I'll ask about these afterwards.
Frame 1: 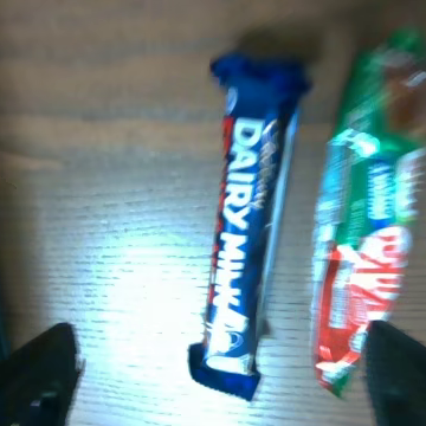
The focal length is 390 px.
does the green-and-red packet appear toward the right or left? Right.
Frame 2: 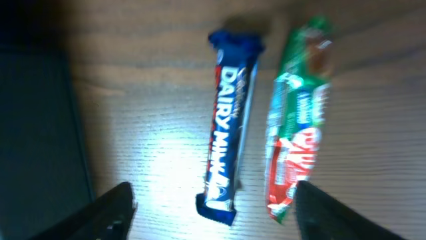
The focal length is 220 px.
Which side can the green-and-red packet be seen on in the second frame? Right.
